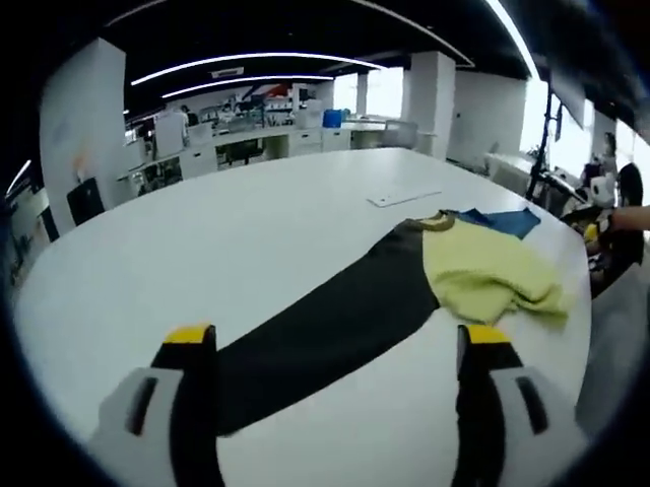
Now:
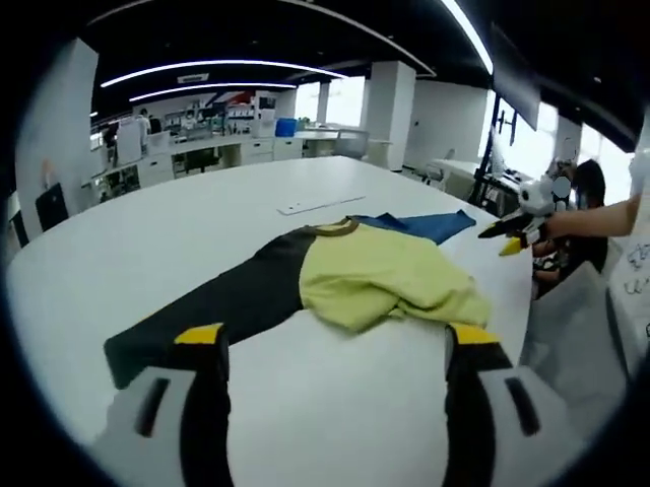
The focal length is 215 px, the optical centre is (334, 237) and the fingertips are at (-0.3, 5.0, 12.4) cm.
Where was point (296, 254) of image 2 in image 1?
[411, 249]
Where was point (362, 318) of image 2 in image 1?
[494, 312]
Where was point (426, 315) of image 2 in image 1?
[534, 307]
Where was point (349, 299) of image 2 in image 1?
[475, 295]
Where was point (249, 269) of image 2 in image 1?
[367, 266]
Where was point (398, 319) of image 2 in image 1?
[512, 312]
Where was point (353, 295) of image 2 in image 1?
[477, 290]
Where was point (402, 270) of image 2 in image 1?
[511, 265]
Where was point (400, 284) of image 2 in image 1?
[515, 279]
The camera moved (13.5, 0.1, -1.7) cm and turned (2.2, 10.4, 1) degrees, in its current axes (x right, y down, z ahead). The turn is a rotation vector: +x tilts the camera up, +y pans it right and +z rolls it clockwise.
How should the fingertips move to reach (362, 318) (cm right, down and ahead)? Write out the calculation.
In image 1: (494, 312)
Lens distortion: too large to triangulate
Depth ~ 26.0 cm
Right of the camera ~ 3.5 cm
Down from the camera ~ 10.3 cm
Offset = (right, down, depth) - fingertips = (3.5, 10.3, 26.0) - (-0.3, 5.0, 12.4) = (3.8, 5.3, 13.6) cm
Is that point where the fingertips would close? no
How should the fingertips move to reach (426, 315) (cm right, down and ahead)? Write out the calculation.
In image 1: (534, 307)
Lens distortion: too large to triangulate
Depth ~ 26.0 cm
Right of the camera ~ 12.5 cm
Down from the camera ~ 10.6 cm
Offset = (right, down, depth) - fingertips = (12.5, 10.6, 26.0) - (-0.3, 5.0, 12.4) = (12.8, 5.6, 13.6) cm
Is that point where the fingertips would close? no
